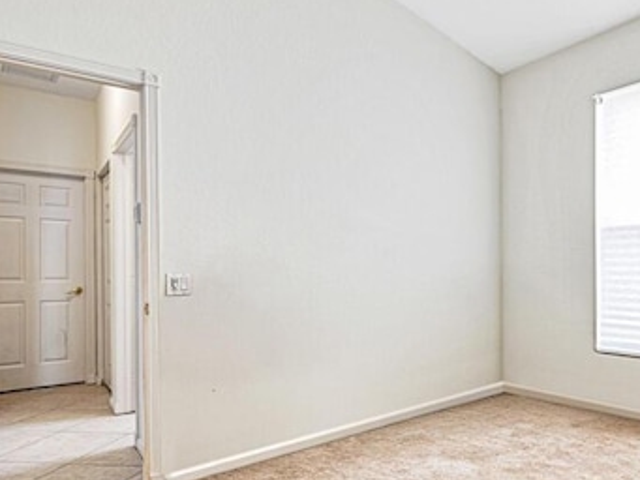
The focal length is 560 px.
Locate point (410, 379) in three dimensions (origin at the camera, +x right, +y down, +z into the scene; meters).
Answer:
(0.70, 1.08, 4.16)

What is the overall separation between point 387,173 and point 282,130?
0.91 metres

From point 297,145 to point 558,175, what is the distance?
2195 mm

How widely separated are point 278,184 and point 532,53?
2.52m

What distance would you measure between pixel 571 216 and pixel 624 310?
33.9 inches

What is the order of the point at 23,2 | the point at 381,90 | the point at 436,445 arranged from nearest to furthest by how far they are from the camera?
the point at 23,2 < the point at 436,445 < the point at 381,90

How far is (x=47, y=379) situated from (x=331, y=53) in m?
4.38

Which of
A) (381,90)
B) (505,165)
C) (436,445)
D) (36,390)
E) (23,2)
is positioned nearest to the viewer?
(23,2)

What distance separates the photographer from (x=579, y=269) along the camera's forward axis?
414cm

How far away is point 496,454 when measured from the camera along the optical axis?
10.4 feet

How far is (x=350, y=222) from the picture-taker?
3.87m

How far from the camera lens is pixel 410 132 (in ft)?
14.0

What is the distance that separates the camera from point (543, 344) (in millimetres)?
4406

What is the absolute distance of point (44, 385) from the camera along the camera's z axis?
6.00 metres

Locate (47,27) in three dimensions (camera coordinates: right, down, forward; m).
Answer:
(-1.22, -0.97, 2.95)

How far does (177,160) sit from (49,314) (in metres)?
3.68

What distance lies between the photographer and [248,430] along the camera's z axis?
10.9ft

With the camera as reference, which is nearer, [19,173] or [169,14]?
[169,14]

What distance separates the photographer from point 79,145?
6.32 meters

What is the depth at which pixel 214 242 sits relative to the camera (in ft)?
10.8

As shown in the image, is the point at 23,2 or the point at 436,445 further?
the point at 436,445

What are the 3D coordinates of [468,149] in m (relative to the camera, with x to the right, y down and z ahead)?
(1.27, -0.77, 4.66)
